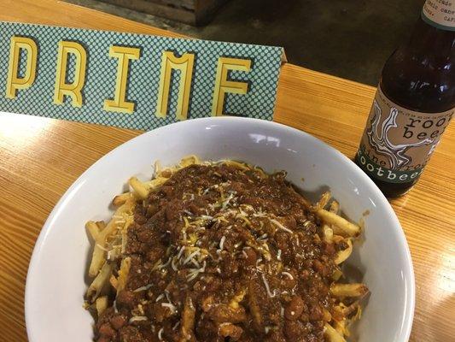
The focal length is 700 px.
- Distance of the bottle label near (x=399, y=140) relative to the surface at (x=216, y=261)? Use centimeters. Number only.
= 14.0
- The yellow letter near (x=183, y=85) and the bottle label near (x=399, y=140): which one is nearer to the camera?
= bottle label
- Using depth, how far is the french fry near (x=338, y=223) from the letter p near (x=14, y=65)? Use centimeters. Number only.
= 30.1
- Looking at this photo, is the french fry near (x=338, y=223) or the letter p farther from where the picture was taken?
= letter p
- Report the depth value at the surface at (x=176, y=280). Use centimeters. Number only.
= 40.1
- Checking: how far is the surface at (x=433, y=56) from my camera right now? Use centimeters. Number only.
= 42.7
